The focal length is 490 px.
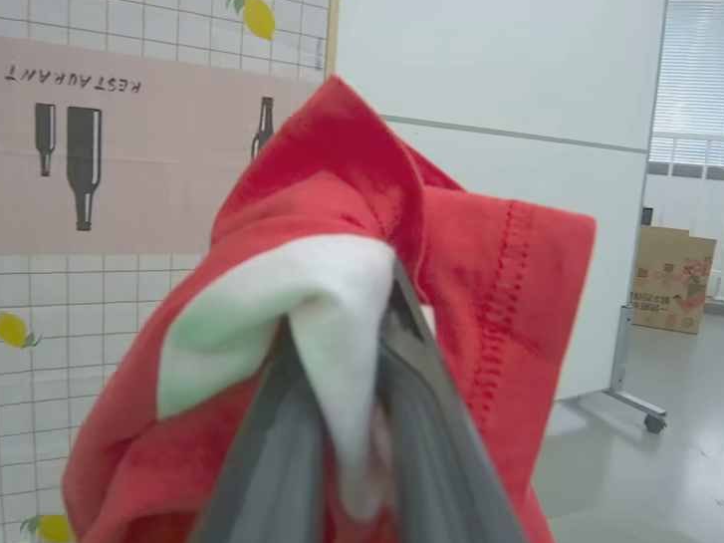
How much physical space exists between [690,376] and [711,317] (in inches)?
40.53

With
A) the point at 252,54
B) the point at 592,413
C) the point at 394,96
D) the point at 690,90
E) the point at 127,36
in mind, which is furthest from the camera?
the point at 690,90

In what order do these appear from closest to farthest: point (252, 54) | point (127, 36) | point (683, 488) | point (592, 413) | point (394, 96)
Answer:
point (127, 36)
point (252, 54)
point (394, 96)
point (683, 488)
point (592, 413)

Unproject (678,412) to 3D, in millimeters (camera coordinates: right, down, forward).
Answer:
(1050, 468, 1685)

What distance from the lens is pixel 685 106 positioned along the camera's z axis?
115.52 inches

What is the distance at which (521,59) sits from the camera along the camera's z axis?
1.185m

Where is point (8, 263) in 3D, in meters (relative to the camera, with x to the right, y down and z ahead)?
(-0.495, -0.011, 0.647)

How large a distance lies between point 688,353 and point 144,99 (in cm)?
241.0

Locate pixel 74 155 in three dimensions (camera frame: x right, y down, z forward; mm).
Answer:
(-408, -164, 652)

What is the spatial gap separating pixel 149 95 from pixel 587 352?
1.400 metres

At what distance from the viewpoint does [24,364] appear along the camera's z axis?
68.8cm

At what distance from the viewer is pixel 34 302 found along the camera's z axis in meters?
0.675

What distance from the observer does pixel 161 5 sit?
65.5cm

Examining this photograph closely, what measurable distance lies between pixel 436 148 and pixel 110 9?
0.724 m

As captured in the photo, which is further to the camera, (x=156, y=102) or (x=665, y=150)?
(x=665, y=150)

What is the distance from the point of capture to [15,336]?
2.209 ft

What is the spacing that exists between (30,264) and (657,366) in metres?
2.215

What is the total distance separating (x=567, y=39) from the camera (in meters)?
1.242

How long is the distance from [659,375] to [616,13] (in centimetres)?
136.8

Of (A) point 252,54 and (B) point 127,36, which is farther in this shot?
(A) point 252,54

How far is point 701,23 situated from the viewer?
9.126ft

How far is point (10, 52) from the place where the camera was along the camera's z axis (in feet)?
1.920

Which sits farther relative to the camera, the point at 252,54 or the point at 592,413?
the point at 592,413
